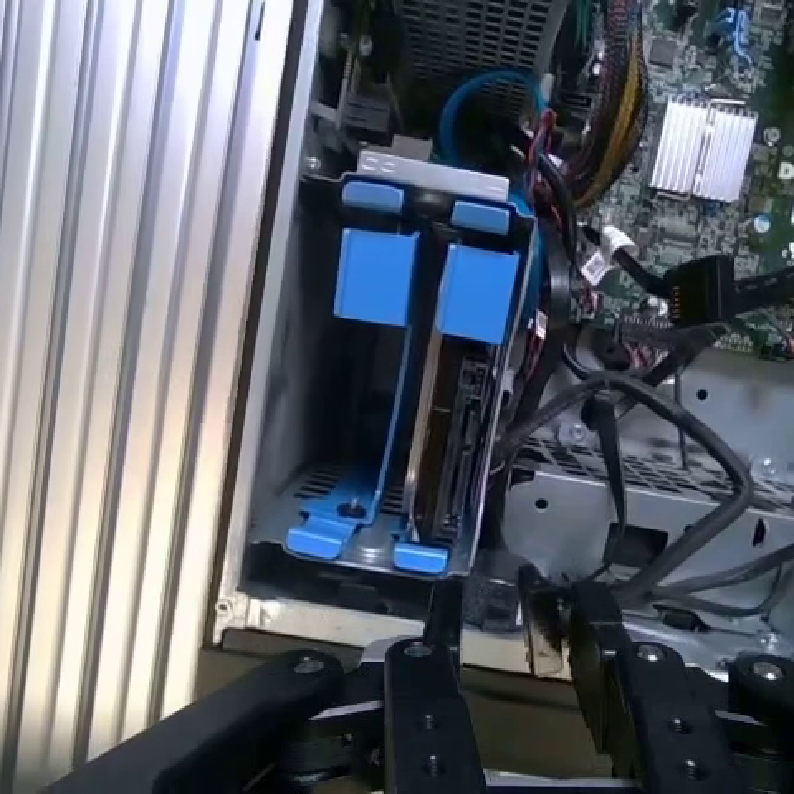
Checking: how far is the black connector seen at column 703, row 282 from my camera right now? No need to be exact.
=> around 5 in
